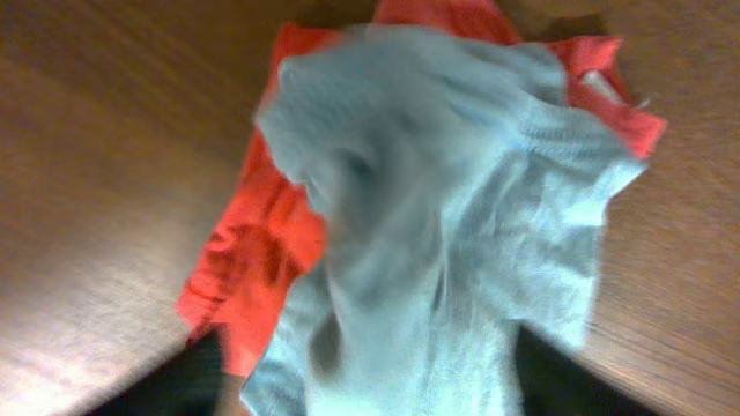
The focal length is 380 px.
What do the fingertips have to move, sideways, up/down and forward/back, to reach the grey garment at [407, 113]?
1in to the right, 2in up and 3in forward, relative to the hand.
